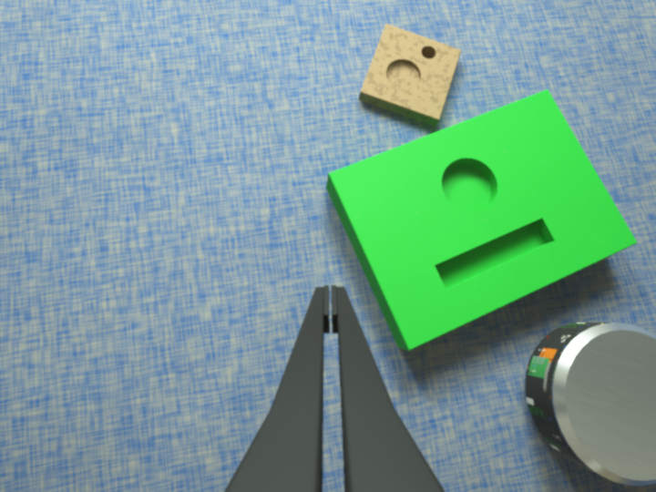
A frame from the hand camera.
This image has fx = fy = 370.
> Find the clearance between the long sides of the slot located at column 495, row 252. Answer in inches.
0.6
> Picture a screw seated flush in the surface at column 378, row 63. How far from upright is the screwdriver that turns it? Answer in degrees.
0
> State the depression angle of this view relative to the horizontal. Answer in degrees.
78
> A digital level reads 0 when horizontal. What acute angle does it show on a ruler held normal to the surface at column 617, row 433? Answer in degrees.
90
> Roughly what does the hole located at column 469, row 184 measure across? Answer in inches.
1.4
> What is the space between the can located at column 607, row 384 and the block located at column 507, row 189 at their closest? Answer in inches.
1.2
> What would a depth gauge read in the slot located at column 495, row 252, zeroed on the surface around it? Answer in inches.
0.4
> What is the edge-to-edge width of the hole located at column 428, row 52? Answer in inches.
0.4
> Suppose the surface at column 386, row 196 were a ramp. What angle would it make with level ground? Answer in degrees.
0
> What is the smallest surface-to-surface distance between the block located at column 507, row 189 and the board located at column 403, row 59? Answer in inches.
0.5
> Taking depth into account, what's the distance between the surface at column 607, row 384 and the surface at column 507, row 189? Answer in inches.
4.8
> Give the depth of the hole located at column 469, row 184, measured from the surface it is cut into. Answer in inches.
0.3
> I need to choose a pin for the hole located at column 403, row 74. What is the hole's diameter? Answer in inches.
1.0
